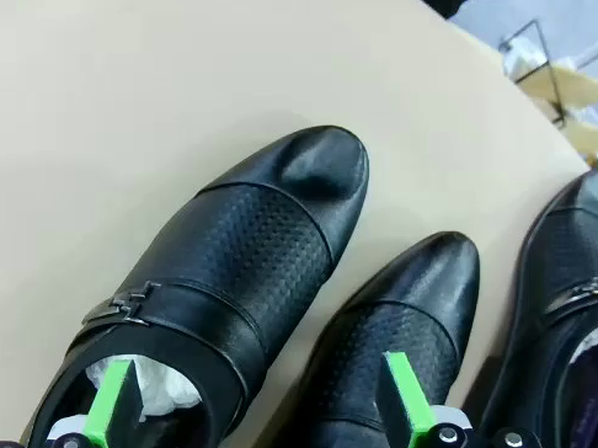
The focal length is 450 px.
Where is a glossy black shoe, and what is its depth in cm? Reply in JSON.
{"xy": [212, 300], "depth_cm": 18.9}
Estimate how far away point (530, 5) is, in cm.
139.4
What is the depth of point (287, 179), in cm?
23.2
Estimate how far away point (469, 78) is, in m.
0.315
